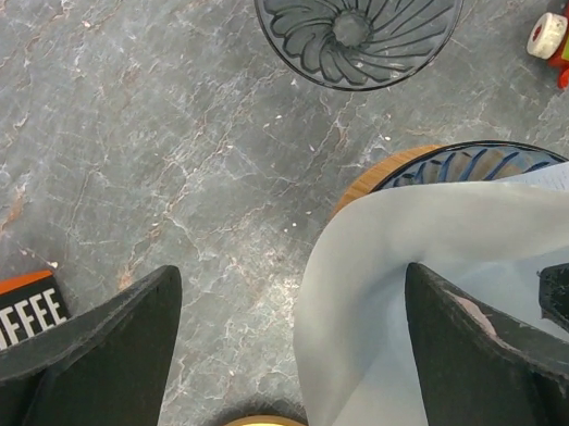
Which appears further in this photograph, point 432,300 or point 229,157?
point 229,157

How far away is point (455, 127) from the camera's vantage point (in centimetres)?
32.6

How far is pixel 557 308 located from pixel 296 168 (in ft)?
0.750

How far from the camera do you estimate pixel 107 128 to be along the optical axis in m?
0.346

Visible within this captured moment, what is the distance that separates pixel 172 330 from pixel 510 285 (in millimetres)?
101

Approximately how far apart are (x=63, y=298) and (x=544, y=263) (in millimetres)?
335

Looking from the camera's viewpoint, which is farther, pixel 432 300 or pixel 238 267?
pixel 238 267

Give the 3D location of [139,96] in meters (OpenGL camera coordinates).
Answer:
(-0.104, 0.084, -0.342)

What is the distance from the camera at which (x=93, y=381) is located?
85 millimetres

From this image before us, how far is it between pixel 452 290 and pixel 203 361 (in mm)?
275

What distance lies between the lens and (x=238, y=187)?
13.45 inches

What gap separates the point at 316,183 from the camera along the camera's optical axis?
337mm

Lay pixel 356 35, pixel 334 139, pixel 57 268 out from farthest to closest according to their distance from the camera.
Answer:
pixel 57 268 > pixel 334 139 > pixel 356 35

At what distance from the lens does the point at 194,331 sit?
353mm

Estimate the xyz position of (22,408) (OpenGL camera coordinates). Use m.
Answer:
(-0.035, -0.026, -0.064)

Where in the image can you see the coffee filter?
(359, 268)

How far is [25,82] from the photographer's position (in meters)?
0.348

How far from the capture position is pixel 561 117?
319mm
